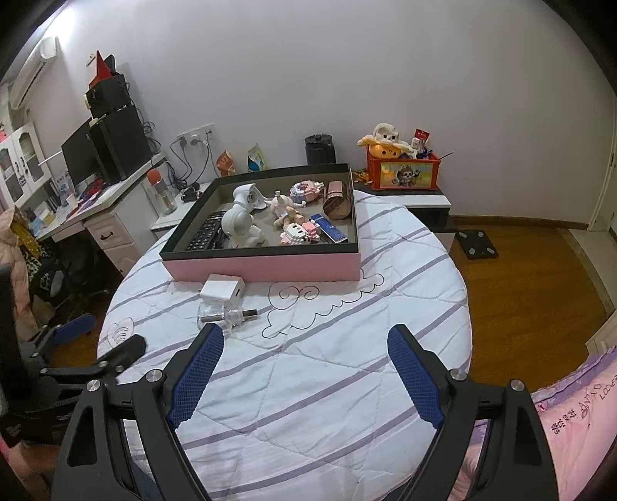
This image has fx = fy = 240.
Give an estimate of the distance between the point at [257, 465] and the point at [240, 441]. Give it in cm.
roughly 2.9 cm
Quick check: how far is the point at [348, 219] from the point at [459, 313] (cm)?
roughly 22.4 cm
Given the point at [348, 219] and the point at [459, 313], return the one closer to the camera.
the point at [459, 313]
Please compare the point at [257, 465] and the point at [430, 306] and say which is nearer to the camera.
the point at [257, 465]
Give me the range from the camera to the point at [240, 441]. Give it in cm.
roughly 17.1 cm
